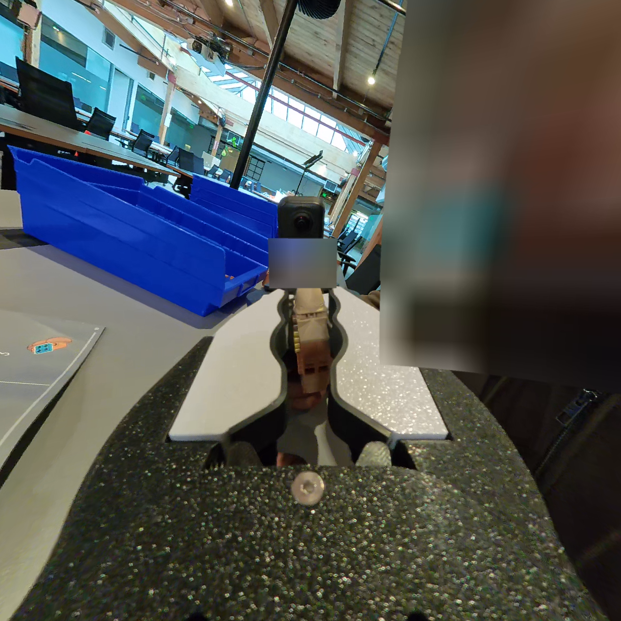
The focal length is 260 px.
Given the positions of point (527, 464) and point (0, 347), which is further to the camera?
point (527, 464)

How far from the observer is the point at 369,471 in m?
0.052

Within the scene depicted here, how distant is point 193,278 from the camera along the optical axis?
0.330 metres

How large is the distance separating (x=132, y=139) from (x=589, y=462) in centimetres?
660.0

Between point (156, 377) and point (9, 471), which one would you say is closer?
point (9, 471)

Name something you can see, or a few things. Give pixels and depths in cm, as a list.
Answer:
- matte grey tabletop (141,339): 26.7 cm

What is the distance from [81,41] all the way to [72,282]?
7.853m

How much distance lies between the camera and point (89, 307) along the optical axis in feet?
0.910

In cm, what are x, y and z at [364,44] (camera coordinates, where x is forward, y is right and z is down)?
(364.8, 75.4, -373.0)

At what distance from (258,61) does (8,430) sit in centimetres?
667.8

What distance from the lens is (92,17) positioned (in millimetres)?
4876

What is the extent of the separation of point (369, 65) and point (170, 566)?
18.218ft

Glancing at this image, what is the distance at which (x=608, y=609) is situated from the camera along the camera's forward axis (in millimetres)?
161

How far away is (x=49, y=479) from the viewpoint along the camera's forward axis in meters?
0.143

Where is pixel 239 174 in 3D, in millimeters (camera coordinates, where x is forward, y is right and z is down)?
(1478, -403, -774)

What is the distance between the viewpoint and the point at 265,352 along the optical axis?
0.286 feet

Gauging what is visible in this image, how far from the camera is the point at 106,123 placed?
12.783 ft

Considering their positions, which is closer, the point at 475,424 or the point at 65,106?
the point at 475,424
